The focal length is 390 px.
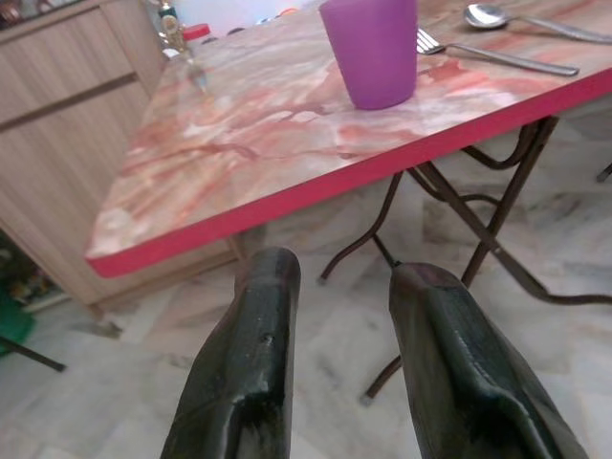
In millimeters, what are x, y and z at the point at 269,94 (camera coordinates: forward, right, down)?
(443, -43, -154)

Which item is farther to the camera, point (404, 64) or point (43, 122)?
point (43, 122)

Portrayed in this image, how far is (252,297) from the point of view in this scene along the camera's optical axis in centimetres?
7.3

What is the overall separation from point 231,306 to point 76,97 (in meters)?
1.12

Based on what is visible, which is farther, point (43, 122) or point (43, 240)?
point (43, 240)

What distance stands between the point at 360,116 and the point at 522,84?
120mm

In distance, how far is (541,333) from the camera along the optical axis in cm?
87.6

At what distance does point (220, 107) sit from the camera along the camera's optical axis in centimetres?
46.1

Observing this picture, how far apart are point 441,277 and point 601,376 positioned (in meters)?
0.96

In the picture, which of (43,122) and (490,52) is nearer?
(490,52)

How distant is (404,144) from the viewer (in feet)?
0.85

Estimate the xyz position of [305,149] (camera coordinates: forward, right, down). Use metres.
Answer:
(0.298, -0.001, -0.061)

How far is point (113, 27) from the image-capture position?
91.3cm

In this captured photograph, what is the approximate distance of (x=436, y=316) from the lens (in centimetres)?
7.1

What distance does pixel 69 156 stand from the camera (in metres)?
1.05

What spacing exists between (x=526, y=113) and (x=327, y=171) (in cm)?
14.5

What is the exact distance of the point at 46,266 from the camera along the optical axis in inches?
48.07
